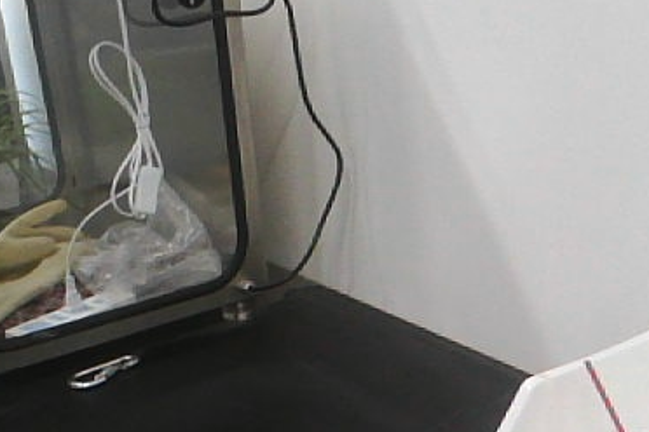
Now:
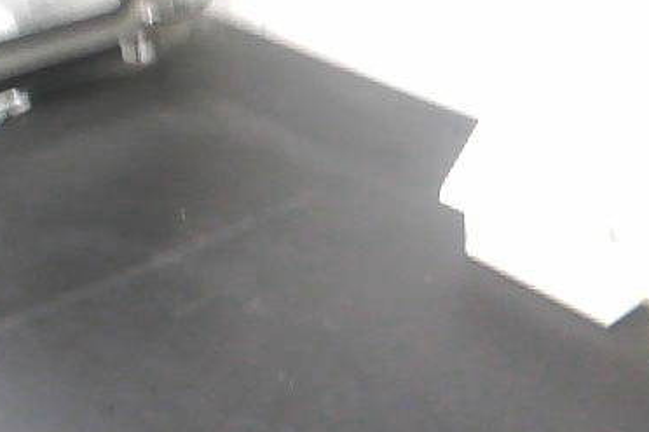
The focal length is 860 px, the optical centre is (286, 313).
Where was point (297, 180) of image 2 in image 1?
out of view
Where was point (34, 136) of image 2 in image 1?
[139, 389]
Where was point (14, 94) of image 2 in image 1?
[127, 354]
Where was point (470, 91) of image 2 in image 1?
[533, 351]
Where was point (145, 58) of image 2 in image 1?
[244, 319]
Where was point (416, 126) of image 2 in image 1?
[482, 383]
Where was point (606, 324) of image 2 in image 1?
out of view
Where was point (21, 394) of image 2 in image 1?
out of view
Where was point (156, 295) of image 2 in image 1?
out of view
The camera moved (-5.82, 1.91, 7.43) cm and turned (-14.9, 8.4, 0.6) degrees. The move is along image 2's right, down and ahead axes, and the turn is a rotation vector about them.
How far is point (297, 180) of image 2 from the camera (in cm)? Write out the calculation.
In image 1: out of view, so can't triangulate
Depth by eye ≈ 79.2 cm
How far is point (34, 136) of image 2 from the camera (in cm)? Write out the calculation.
In image 1: (139, 389)
Lens distortion: small
With the camera's turn undone = (139, 389) rotated by (14.9, -8.4, -0.6) degrees = (1, 164)
Shift in x = 1 - 34 = -33 px
Pixels from centre = 1 - 286 = -285 px
Depth = (focal length × move right - pixels from centre × move ahead) / shift = (860 × (-5.82) - (-285) × 7.43) / (-33) = (-5005.2 - (-2117.55)) / (-33) = -2887.65 / (-33) = 87.5 cm
